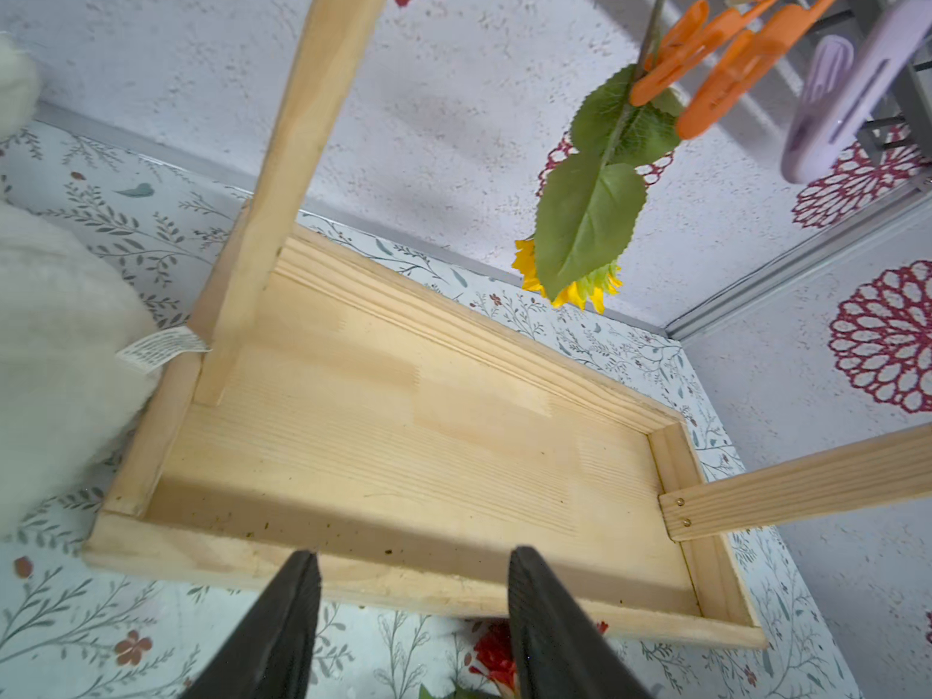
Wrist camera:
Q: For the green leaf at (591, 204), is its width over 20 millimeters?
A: Yes
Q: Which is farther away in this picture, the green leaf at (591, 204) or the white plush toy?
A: The green leaf
